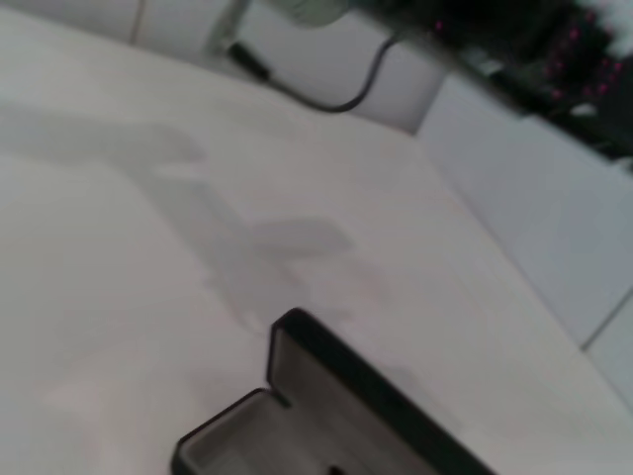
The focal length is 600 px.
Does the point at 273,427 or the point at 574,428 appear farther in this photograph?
the point at 574,428

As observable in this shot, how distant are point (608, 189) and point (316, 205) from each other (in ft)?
0.80

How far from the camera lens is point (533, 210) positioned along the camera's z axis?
56.7cm

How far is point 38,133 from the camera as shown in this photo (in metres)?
0.44

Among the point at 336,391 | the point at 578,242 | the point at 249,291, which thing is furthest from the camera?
the point at 578,242

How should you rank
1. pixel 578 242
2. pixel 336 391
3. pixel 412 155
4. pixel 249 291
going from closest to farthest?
pixel 336 391 < pixel 249 291 < pixel 578 242 < pixel 412 155

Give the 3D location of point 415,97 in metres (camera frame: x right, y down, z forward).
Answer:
(0.114, -0.175, 0.737)

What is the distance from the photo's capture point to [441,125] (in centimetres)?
69.2

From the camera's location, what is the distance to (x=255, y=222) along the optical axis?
456 millimetres

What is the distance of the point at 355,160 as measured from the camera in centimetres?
61.5

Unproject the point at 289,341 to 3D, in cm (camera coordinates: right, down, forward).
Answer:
(-1.6, 4.7, 27.4)

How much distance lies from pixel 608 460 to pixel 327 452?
23.0 centimetres

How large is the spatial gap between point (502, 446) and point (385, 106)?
1.531ft

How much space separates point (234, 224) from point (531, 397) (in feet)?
0.82

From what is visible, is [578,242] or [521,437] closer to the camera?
[521,437]

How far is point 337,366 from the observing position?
0.26 m

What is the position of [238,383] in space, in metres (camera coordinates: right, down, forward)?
(-0.046, 0.078, 0.327)

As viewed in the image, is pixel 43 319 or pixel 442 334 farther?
pixel 442 334

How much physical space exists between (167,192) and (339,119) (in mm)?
295

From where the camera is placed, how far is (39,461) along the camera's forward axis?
0.821 ft

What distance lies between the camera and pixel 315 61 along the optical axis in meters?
0.70

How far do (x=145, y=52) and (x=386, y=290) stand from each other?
1.223 feet

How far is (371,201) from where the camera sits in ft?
1.84
